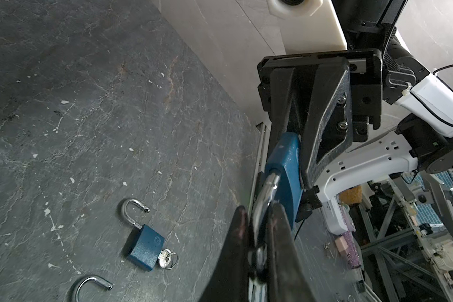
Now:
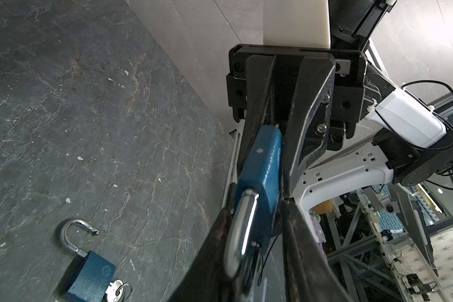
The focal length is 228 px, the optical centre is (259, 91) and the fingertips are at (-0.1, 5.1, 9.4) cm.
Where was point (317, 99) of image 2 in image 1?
[331, 102]
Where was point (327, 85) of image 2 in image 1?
[341, 89]
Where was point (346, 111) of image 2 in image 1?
[367, 106]
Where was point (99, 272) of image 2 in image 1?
[152, 241]
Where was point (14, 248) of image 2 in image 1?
[90, 219]
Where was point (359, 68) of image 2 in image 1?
[374, 66]
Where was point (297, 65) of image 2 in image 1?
[313, 73]
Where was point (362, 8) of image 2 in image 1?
out of view
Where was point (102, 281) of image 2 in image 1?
[154, 248]
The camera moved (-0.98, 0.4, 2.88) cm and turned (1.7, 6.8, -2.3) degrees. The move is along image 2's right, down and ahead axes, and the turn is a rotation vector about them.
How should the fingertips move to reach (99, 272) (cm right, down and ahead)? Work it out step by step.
Same point in image 1: (152, 241)
Lens distortion: small
Without the rotation = (152, 241) rotated by (-1.7, -6.8, 2.3) degrees = (107, 256)
Shift in y = 256 − 272 = -16 px
Pixels from centre = 256 − 91 = 165 px
Depth = (focal length × move down − pixels from centre × move ahead) / shift = (228 × 0.4 − 165 × 2.88) / (-16) = (91.2 − 475.2) / (-16) = -384 / (-16) = 24.0 cm
Right of the camera ≈ -16.9 cm
Down from the camera ≈ 17.9 cm
Offset = (right, down, depth) − fingertips = (-16.9, 17.9, 24.0) − (-0.1, 5.1, 9.4) = (-16.8, 12.8, 14.6) cm
Is that point where the fingertips would close? no
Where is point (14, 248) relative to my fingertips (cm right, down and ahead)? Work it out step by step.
Same point in image 1: (90, 219)
Lens distortion: small
Without the rotation = (90, 219) rotated by (-1.7, -6.8, 2.3) degrees = (34, 234)
Shift in x = 34 − 14 = 20 px
Pixels from centre = 34 − 259 = -225 px
Depth = (focal length × move right − pixels from centre × move ahead) / shift = (228 × (-0.98) − (-225) × 2.88) / 20 = (-223.44 − (-648)) / 20 = 424.56 / 20 = 21.2 cm
Right of the camera ≈ -22.9 cm
Down from the camera ≈ 13.8 cm
Offset = (right, down, depth) − fingertips = (-22.9, 13.8, 21.2) − (-0.1, 5.1, 9.4) = (-22.8, 8.7, 11.8) cm
Is that point where the fingertips would close? no
